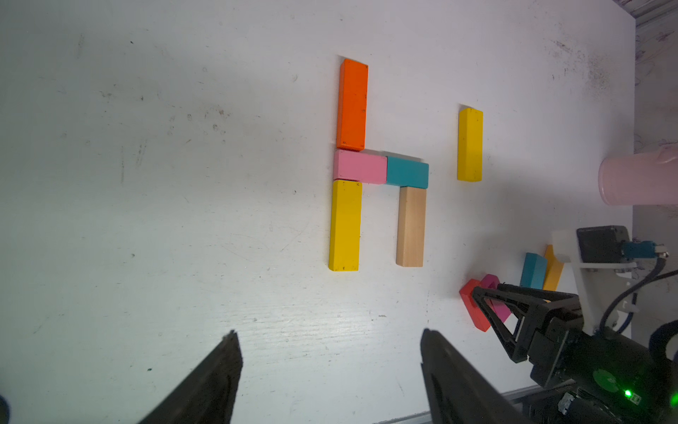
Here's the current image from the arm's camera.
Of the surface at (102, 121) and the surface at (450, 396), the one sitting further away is the surface at (102, 121).
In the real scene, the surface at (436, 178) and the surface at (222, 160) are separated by 253 millimetres, point to point.
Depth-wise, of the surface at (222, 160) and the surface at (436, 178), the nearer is the surface at (222, 160).
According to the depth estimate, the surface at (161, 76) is 206 millimetres from the camera.
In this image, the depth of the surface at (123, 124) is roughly 196 millimetres.
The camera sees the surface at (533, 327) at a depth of 237 millimetres.
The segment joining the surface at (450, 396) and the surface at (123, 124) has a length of 273 millimetres.
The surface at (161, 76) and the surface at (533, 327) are 413 millimetres apart.
